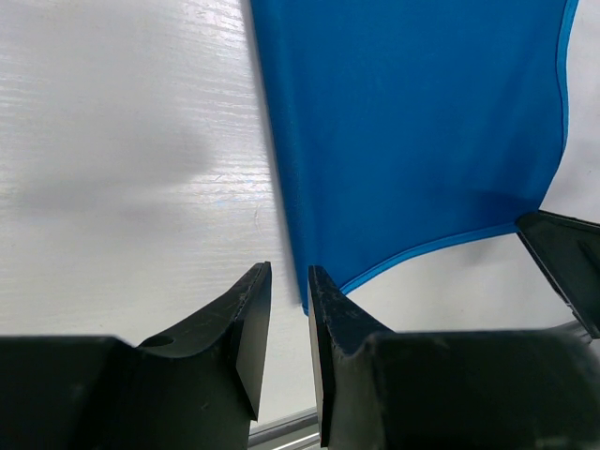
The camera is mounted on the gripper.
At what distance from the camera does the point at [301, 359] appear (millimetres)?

289

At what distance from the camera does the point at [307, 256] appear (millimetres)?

239

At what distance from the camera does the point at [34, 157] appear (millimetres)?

147

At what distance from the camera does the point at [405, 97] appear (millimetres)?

221

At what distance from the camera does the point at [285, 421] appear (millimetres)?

318

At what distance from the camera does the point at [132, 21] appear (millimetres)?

143

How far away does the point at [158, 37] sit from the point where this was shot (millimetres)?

149

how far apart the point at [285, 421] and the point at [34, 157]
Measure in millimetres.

276

